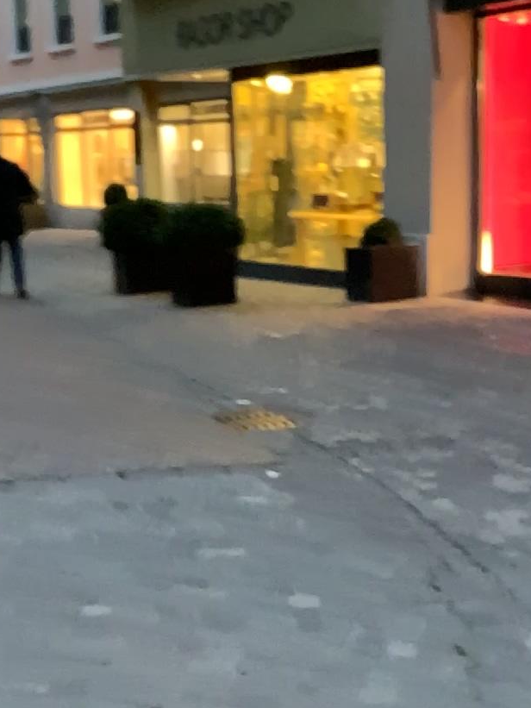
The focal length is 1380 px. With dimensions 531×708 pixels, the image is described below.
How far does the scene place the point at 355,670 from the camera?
11.7 ft

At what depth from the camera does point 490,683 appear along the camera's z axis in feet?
11.4

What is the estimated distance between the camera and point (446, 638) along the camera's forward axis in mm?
3810

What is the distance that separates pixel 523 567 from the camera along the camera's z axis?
4.44m

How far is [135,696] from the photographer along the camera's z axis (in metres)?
3.38

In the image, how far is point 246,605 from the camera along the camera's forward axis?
408 cm
